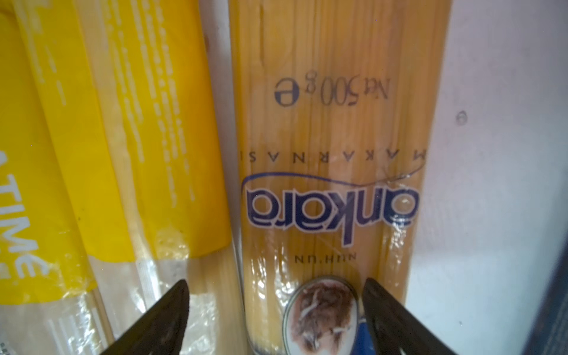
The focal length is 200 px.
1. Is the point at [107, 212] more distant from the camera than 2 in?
Yes.
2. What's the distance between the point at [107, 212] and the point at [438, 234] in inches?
Estimated: 6.4 in.
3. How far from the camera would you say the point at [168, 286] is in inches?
Around 3.8 in.
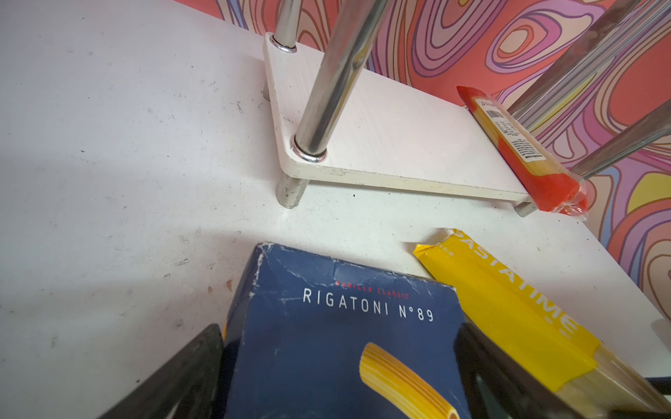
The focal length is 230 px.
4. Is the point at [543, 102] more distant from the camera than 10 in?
Yes.
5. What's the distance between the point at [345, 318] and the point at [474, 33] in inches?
Estimated: 25.8 in.
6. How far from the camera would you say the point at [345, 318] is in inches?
Around 4.8 in.
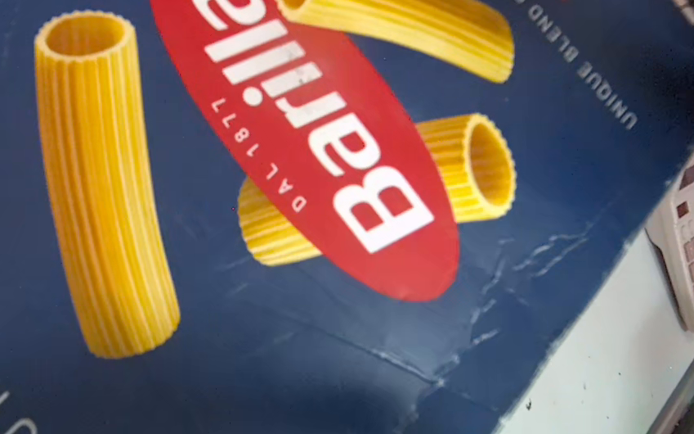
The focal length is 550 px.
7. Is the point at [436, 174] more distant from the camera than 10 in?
No.
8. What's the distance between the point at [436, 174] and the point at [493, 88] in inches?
Estimated: 1.0 in.
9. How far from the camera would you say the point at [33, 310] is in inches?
Around 2.9 in.
